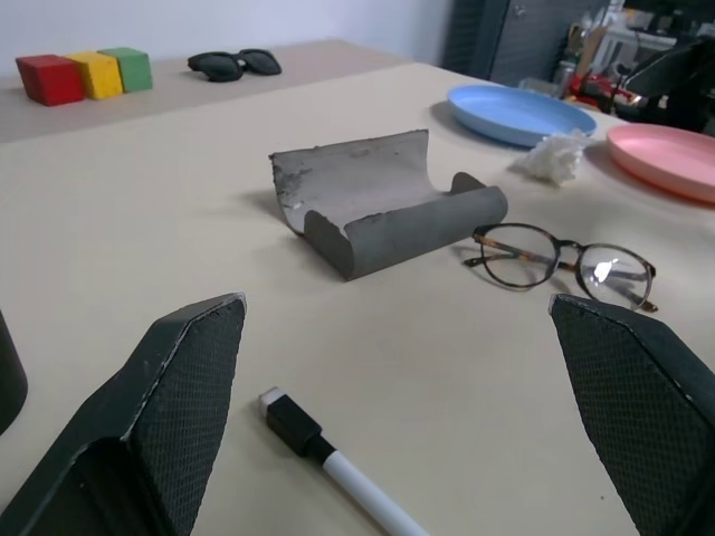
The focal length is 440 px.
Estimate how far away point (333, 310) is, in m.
0.25
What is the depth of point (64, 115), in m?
0.46
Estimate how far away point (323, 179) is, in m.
0.34
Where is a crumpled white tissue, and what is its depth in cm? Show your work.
Position in the image: (553, 160)
Edge pixels: (536, 144), (579, 164)
Size in pixels = √((579 - 536)² + (164 - 144)²) = 47 px
True size ≈ 4.7 cm
Depth = focal length × true size / size in pixels = 440 × 4.7 / 47 = 44.0 cm
